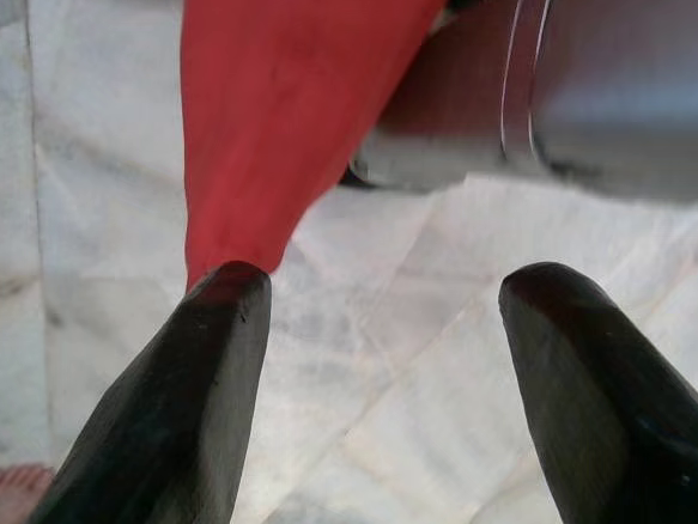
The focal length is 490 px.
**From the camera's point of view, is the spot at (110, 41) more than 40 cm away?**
Yes.

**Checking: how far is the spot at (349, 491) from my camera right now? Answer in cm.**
71.6

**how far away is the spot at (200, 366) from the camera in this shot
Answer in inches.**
2.5

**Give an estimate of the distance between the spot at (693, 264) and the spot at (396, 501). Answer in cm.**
54.6

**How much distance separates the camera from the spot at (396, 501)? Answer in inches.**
28.4

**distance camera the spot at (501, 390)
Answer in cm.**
69.7

